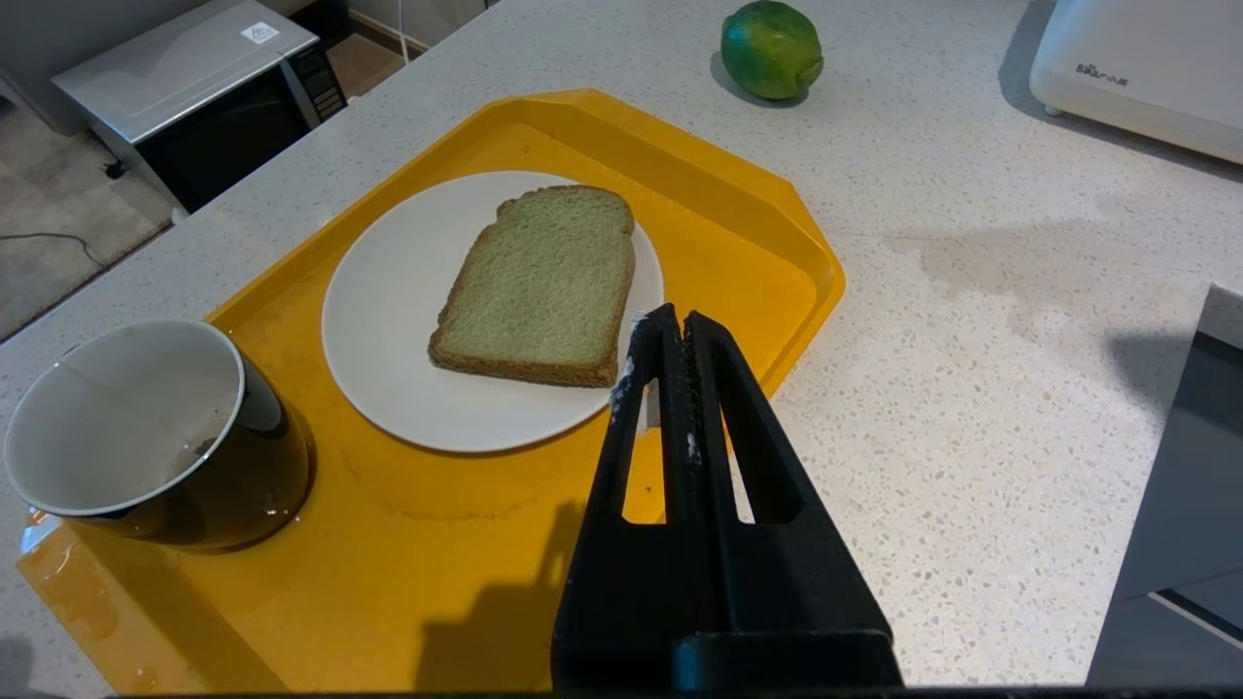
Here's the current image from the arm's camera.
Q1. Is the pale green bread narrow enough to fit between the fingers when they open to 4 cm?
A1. Nope

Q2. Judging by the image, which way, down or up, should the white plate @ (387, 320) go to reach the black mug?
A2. down

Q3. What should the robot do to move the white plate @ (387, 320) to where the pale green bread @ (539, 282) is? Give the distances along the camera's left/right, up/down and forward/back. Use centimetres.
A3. 9.1 to the right, 2.2 up, 0.9 back

